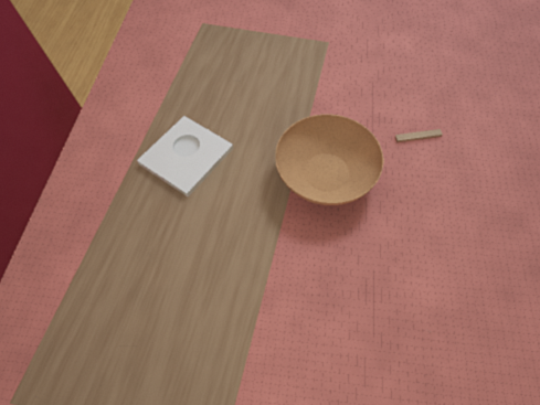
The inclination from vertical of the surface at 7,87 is 0 degrees.
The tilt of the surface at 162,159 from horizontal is 0 degrees.
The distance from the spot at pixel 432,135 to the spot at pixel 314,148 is 164mm.
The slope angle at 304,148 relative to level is 33 degrees.
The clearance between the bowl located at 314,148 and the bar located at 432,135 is 53mm.
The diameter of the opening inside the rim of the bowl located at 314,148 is 129mm.
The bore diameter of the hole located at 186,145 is 37mm.
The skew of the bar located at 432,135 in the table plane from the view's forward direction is 86 degrees.
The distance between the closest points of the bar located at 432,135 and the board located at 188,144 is 222mm.
